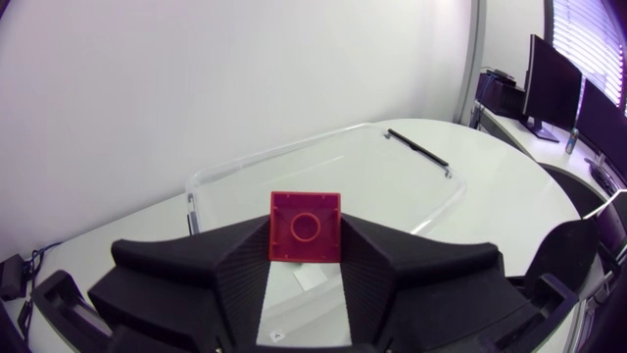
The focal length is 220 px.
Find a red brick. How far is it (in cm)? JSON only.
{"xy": [306, 227], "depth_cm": 9.7}
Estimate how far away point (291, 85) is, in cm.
52.4
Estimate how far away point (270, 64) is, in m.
0.465
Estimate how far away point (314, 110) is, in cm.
60.4
